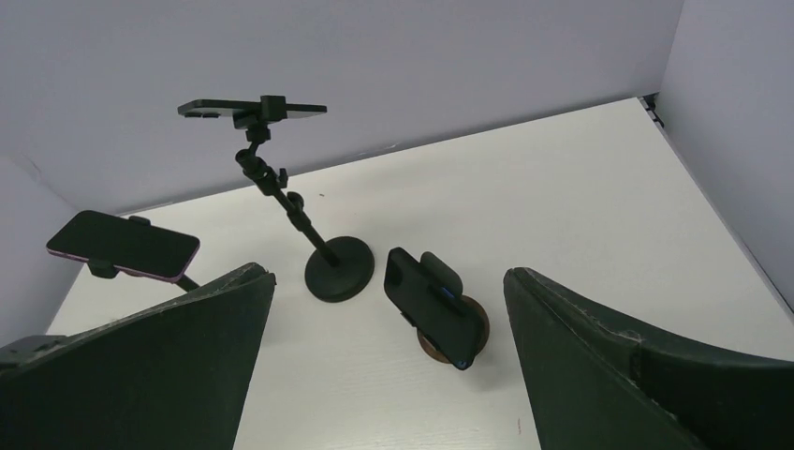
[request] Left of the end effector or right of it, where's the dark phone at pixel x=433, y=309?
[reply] Right.
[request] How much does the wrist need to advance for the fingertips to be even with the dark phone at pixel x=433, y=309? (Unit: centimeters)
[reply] 13 centimeters.
